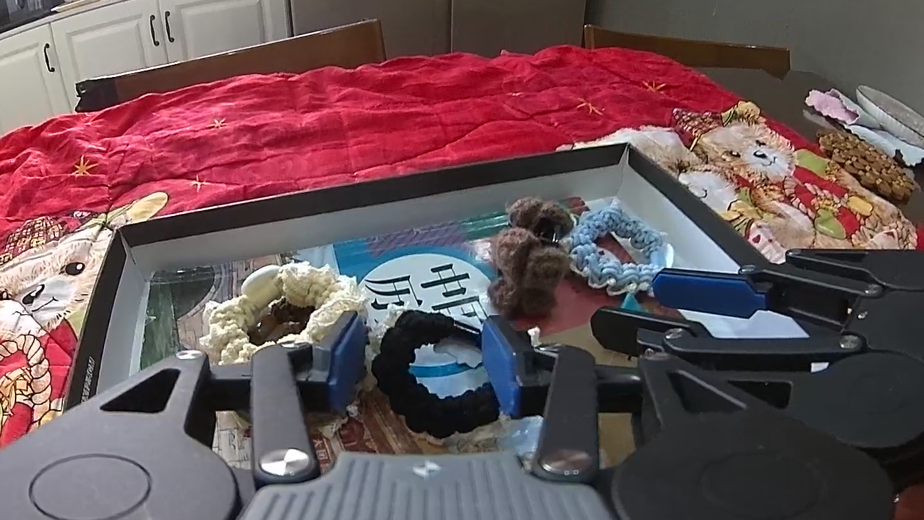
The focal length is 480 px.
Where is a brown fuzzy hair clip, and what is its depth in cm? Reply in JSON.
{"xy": [531, 264], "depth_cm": 19.8}
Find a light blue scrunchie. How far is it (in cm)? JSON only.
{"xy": [589, 261], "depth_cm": 23.3}
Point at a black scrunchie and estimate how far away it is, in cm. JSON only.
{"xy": [427, 413], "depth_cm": 16.4}
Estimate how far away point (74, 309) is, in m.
0.218
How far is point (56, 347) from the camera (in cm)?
19.7
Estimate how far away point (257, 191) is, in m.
0.316
